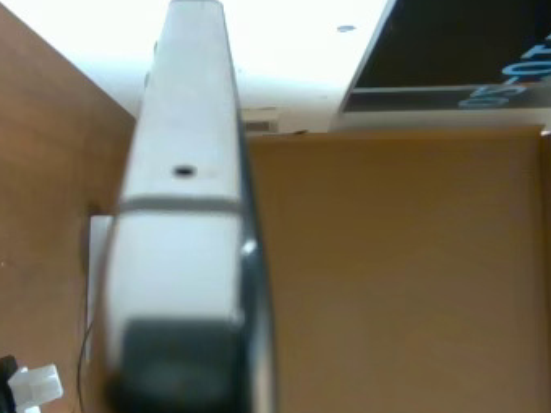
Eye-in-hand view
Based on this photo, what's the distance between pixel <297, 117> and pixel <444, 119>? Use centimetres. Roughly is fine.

34

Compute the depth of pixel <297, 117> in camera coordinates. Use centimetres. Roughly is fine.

98

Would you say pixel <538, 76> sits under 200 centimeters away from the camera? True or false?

true

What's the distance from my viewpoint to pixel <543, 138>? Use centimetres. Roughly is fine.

114

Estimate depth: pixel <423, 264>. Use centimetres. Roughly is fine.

107

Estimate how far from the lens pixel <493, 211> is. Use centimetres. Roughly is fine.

109

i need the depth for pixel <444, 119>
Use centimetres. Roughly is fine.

113

